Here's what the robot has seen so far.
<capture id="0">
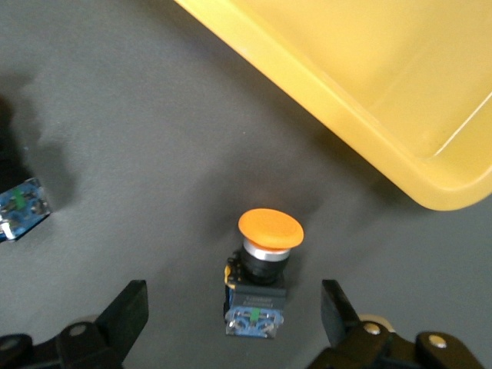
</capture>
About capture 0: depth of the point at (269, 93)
170 mm
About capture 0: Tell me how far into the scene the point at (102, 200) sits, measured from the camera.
178 mm
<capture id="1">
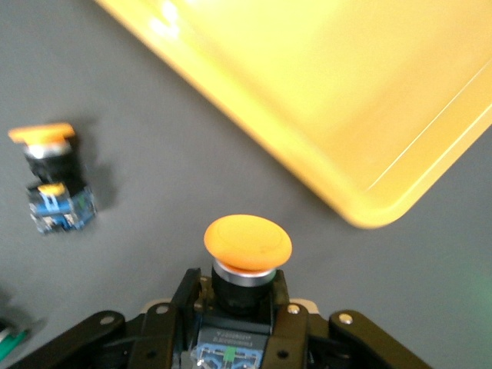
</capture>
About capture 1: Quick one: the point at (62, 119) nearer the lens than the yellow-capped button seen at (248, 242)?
no
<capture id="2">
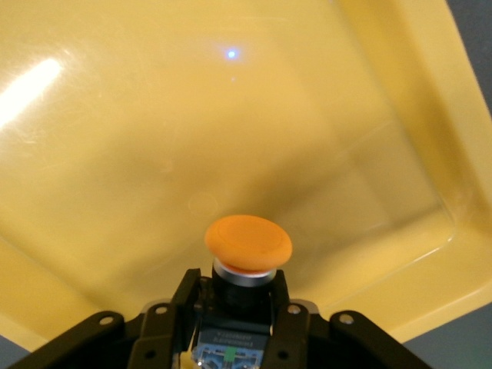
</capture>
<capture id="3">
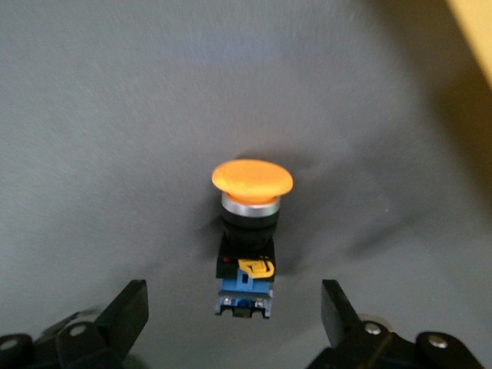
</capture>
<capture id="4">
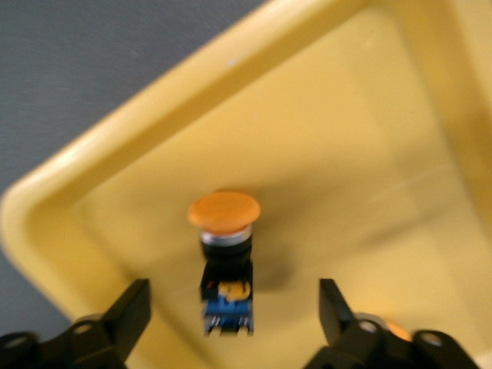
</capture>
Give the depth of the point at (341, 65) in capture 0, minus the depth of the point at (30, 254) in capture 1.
-85 mm
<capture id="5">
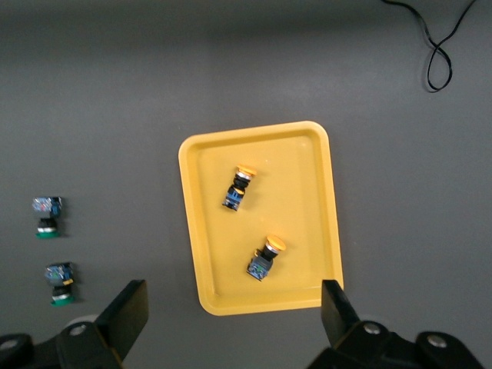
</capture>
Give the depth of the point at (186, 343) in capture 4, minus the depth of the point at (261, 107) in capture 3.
72 mm
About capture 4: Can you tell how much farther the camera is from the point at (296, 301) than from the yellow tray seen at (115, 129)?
68 mm
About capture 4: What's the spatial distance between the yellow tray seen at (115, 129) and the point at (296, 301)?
161 mm
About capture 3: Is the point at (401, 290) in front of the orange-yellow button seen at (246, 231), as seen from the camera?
no
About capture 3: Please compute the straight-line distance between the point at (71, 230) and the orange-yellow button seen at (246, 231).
109 mm
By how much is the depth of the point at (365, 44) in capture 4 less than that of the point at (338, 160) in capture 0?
32 mm
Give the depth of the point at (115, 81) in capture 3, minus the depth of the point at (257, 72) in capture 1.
-90 mm
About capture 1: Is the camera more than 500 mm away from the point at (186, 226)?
no
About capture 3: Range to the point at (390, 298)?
189 mm
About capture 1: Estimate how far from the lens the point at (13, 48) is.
213 mm
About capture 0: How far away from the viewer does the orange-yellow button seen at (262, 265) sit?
165 mm
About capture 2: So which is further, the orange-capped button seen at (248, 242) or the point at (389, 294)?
the point at (389, 294)
